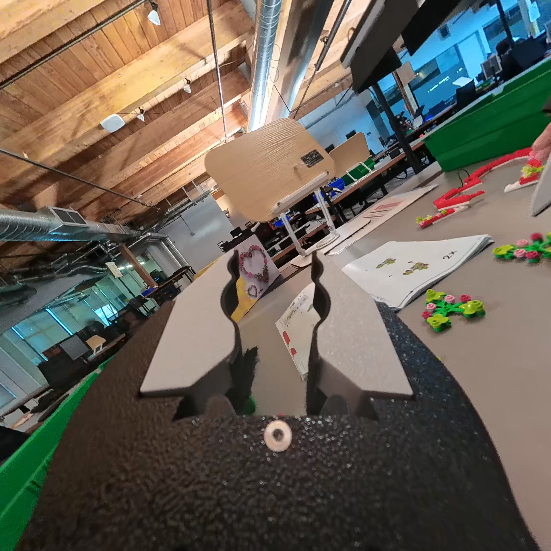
depth to pixel 231,336: 78 millimetres
pixel 209,327 depth value: 80 millimetres
camera-to-pixel 212,284 distance: 102 millimetres
